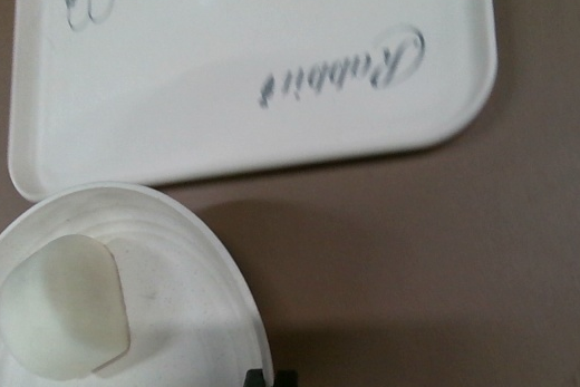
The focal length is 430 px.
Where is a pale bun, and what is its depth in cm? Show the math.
Pixel: (65, 308)
Edges: (46, 244), (78, 378)
Apparent size = sqrt((78 - 46)^2 + (378 - 244)^2) = 138 px
Actual size: about 6.2 cm
Distance from the camera = focal length * actual size / apparent size = 430 * 6.2 / 138 = 19.3 cm
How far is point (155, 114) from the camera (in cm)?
25.4
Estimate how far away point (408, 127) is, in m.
0.197
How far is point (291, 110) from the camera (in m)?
0.221
